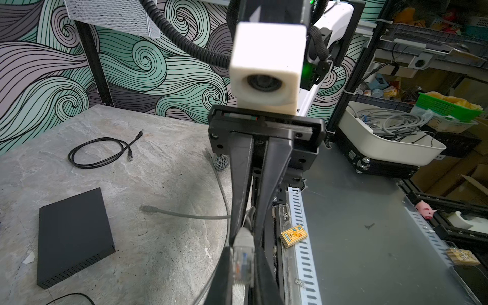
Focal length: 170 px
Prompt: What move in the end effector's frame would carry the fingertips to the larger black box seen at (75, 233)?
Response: It's 31.4cm left, 18.1cm down and 17.4cm forward in the gripper's frame.

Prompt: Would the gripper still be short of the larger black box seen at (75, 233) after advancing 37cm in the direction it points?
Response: No.

